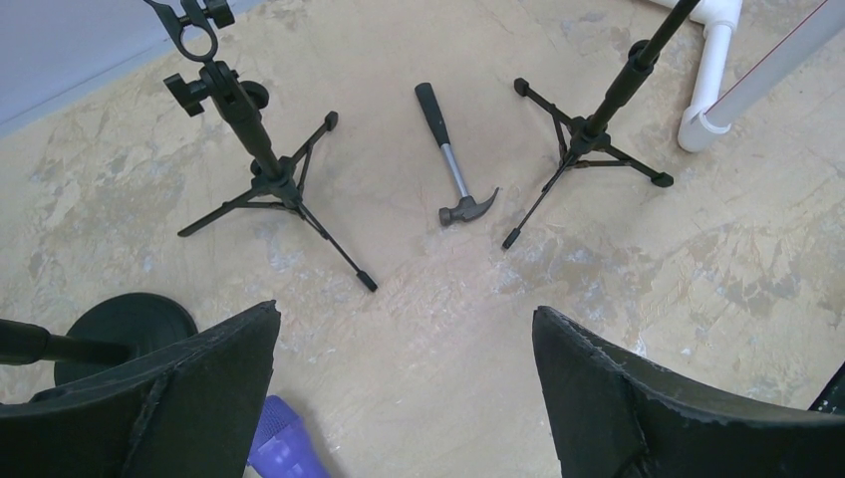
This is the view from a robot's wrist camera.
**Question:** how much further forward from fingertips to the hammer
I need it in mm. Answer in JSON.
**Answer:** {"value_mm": 218}

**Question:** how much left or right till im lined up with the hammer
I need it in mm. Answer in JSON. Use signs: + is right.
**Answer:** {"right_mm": 46}

